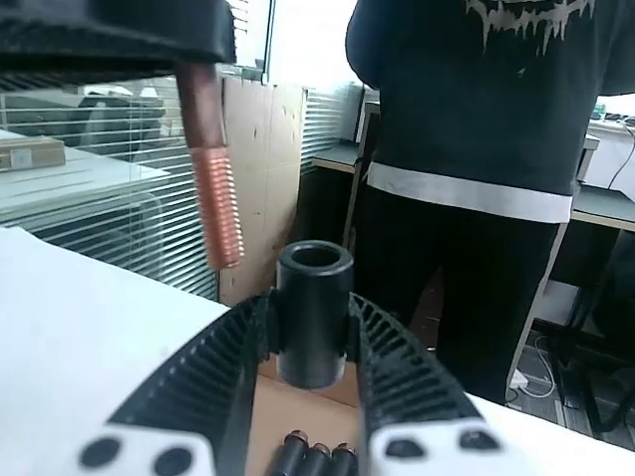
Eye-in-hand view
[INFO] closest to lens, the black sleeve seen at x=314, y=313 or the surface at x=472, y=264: the black sleeve seen at x=314, y=313
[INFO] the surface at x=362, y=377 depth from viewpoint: 98 millimetres
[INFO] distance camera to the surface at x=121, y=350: 473 millimetres
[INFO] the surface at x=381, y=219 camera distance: 963 millimetres
